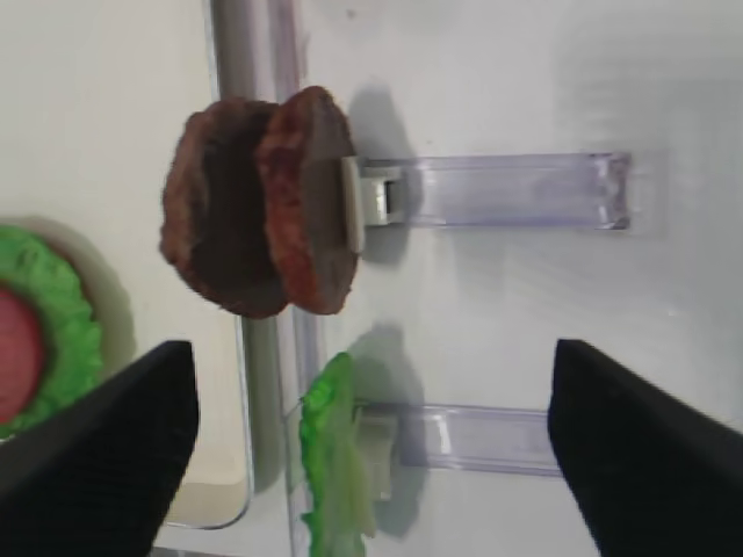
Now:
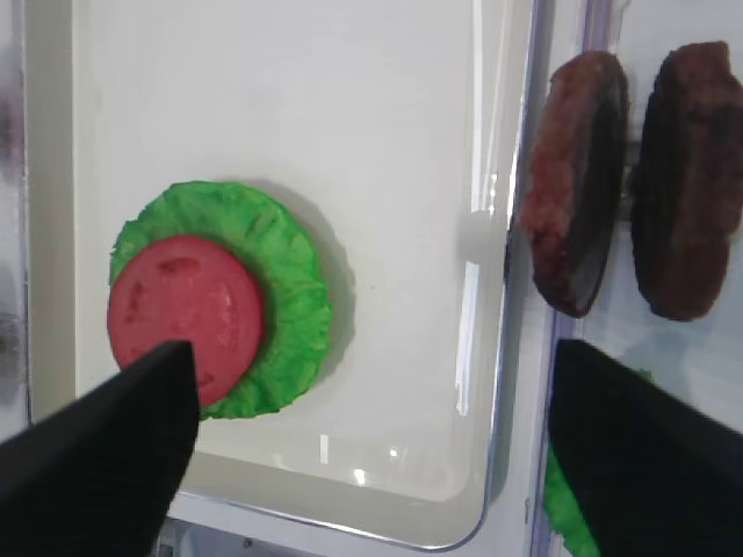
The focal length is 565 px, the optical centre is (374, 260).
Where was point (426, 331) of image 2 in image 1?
[195, 336]
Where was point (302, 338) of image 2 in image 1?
[78, 356]
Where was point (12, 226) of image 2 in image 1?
out of view
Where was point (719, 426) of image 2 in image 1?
on the gripper
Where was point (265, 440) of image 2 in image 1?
hidden
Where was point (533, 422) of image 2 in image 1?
[293, 403]
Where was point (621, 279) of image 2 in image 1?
hidden
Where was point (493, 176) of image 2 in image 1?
hidden
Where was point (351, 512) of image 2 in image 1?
hidden
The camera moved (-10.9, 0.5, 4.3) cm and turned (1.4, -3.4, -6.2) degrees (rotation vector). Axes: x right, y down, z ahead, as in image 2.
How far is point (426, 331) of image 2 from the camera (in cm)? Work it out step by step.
In image 1: (195, 336)
Lens distortion: small
With the camera's turn undone = (195, 336) rotated by (-1.4, 3.4, 6.2) degrees = (223, 331)
Shift in x = 223 − 426 = -203 px
Pixels from centre = 223 − 374 = -151 px
Depth = (focal length × move right − pixels from centre × move ahead) / shift = (565 × (-10.9) − (-151) × 4.3) / (-203) = (-6158.5 − (-649.3)) / (-203) = -5509.2 / (-203) = 27.1 cm
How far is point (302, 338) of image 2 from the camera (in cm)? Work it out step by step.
In image 1: (78, 356)
Lens distortion: small
With the camera's turn undone = (78, 356) rotated by (-1.4, 3.4, 6.2) degrees = (109, 337)
Shift in x = 109 − 302 = -193 px
Pixels from centre = 109 − 374 = -265 px
Depth = (focal length × move right − pixels from centre × move ahead) / shift = (565 × (-10.9) − (-265) × 4.3) / (-193) = (-6158.5 − (-1139.5)) / (-193) = -5019 / (-193) = 26.0 cm
